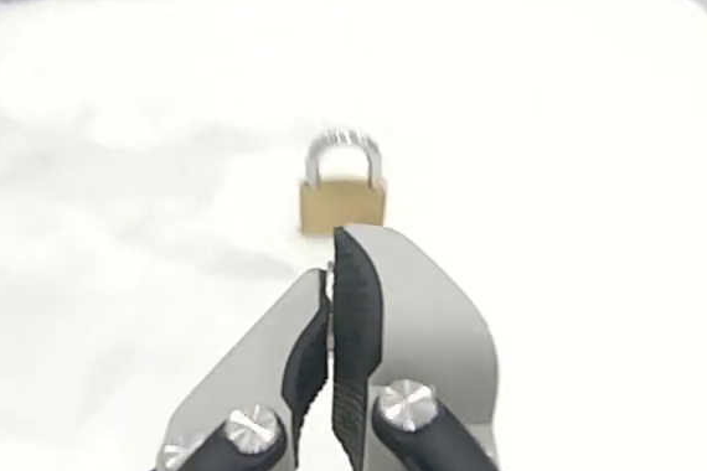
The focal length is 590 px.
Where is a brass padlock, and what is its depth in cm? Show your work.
Position in the image: (329, 201)
Edges: (303, 182), (385, 182)
Size in the image = 385 − 303 = 82 px
Physical size ≈ 4.0 cm
Distance from the camera = focal length × physical size ÷ size in the image = 590 × 4.0 ÷ 82 = 28.8 cm
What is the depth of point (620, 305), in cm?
28.3
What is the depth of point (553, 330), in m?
0.275
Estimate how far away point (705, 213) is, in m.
0.324
